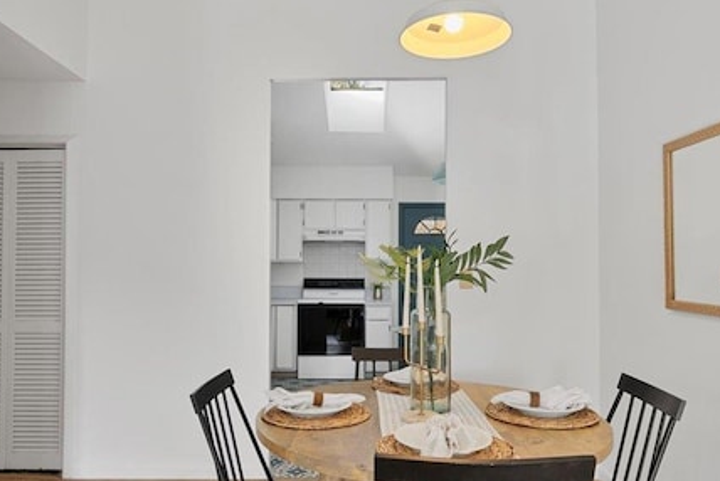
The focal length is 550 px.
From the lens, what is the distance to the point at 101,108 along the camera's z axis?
3.31 meters

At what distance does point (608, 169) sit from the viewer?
121 inches

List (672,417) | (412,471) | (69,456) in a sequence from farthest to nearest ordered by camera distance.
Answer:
(69,456)
(672,417)
(412,471)

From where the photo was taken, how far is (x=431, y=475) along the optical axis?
1045 mm

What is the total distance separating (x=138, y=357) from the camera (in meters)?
3.21

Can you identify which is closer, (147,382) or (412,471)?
(412,471)

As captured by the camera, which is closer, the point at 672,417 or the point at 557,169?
the point at 672,417

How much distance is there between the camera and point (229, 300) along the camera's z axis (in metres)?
3.23

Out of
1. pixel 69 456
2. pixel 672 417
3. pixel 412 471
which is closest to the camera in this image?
pixel 412 471

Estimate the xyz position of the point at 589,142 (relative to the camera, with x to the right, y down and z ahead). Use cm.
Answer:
(136, -58, 324)

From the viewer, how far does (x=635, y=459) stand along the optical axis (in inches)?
104

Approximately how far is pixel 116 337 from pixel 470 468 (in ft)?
8.95

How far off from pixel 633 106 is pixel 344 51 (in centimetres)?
164

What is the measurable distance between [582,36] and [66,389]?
365 centimetres

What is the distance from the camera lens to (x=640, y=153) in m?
2.73

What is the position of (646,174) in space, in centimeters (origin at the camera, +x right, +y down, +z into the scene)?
(141, -32, 267)

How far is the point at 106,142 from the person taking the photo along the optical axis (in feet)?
10.8

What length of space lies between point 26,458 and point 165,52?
8.22 ft

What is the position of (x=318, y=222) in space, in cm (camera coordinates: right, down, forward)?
(-46, -19, 632)

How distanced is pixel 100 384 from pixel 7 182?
129 cm

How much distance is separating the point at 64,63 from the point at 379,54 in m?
1.73

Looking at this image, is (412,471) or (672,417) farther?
(672,417)

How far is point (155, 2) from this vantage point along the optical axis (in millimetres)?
3372
